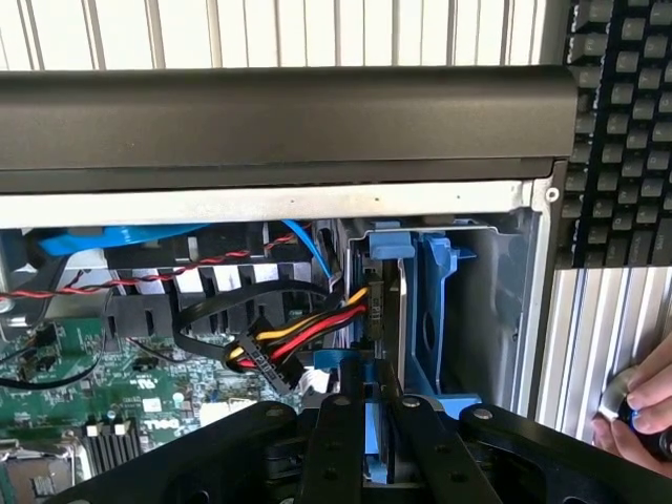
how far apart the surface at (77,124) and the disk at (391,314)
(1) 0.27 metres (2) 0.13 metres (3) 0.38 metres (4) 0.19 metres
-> 2
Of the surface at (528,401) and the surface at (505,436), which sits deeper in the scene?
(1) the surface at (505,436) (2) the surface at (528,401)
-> 2
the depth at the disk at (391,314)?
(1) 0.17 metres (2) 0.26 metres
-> 1
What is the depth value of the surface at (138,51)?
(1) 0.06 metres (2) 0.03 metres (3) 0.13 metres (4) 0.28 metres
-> 4
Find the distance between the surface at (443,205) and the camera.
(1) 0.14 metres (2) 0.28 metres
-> 1
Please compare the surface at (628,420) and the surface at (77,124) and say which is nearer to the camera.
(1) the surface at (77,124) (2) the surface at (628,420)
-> 1
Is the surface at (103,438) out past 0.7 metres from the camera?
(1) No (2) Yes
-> 1
